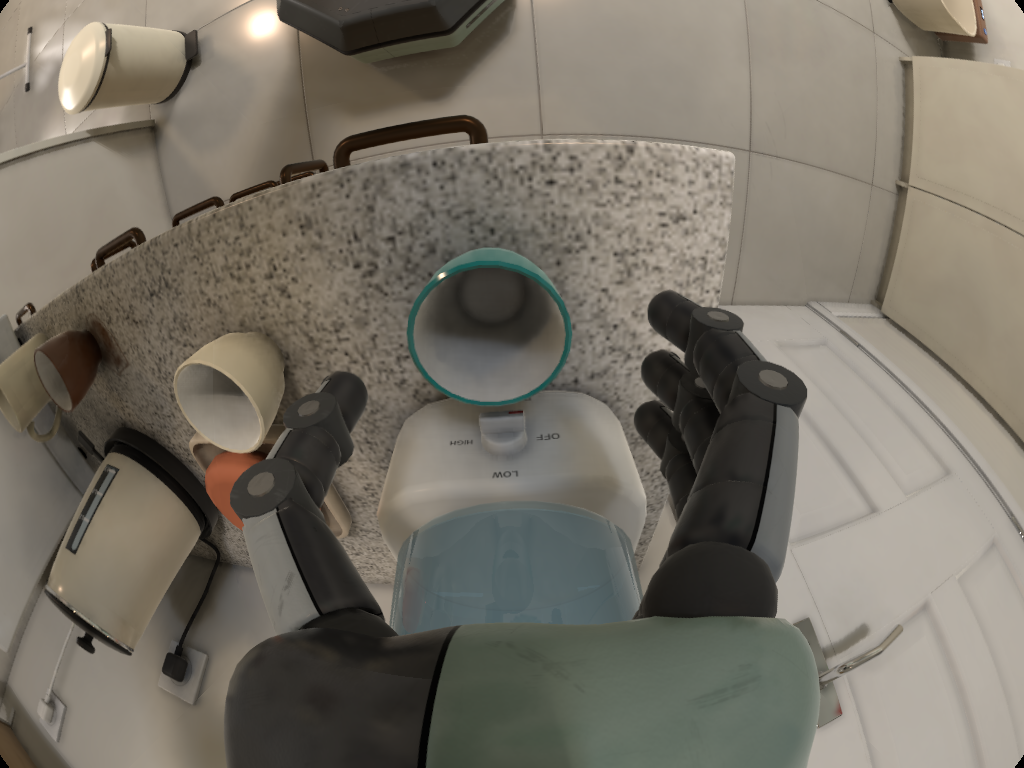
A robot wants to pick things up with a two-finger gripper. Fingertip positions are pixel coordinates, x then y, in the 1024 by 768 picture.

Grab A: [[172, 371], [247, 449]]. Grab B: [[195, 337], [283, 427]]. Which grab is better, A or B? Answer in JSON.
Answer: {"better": "B", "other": "slips"}

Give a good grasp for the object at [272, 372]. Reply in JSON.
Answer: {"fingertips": [[194, 335], [286, 426]]}

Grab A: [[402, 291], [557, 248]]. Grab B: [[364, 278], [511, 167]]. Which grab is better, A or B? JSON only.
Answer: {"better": "A", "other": "slips"}

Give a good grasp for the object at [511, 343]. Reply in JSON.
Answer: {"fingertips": [[413, 289], [569, 297]]}

